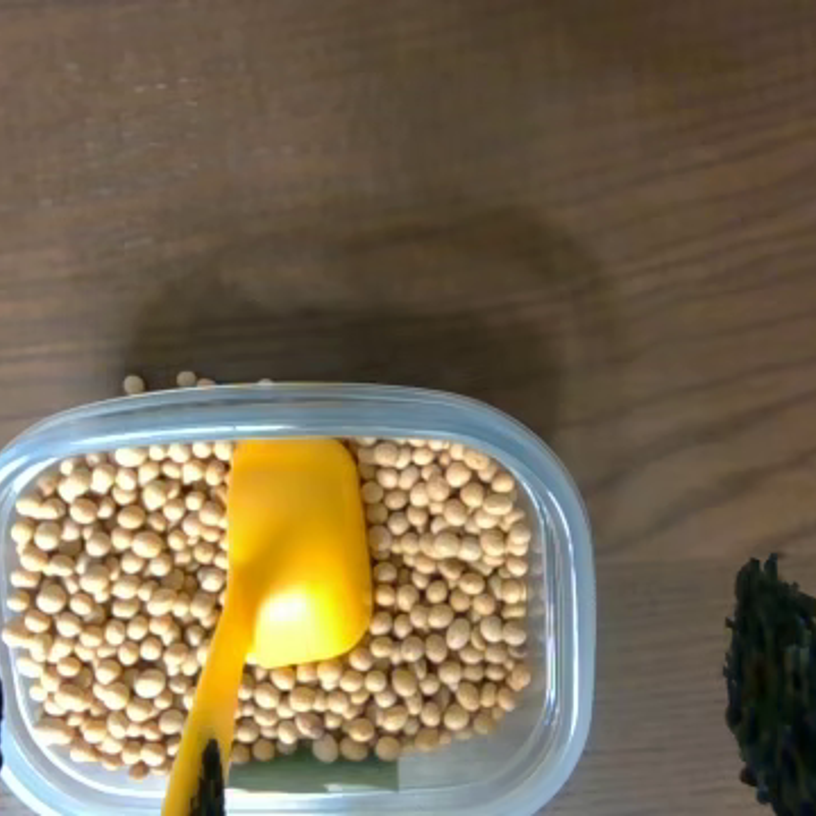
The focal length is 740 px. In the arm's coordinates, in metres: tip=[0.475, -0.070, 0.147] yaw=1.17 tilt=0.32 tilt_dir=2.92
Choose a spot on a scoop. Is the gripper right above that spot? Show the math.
Scoop: at (298, 556)
Going straight down, the gripper lands at: (359, 490)
Error right in the image ≈ -0.014 m
Error up in the image ≈ -0.013 m
Image right, in the arm's axes = (cos(yaw), sin(yaw)) = (cos(1.17), sin(1.17)) = (0.390, 0.921)
Image up, in the arm's axes = (-sin(yaw), cos(yaw)) = (-0.921, 0.390)
Move = error right · image right + error up · image up = -0.014 · (0.390, 0.921) + (-0.013) · (-0.921, 0.390) = (0.007, -0.018) m
Goal = tip + move = (0.475, -0.070) + (0.007, -0.018) = (0.482, -0.088) m
Distance to move = √(0.007² + (-0.018)²) = 0.019 m
Lined up (within 0.02 m)? 0.019 < 0.02, so yes
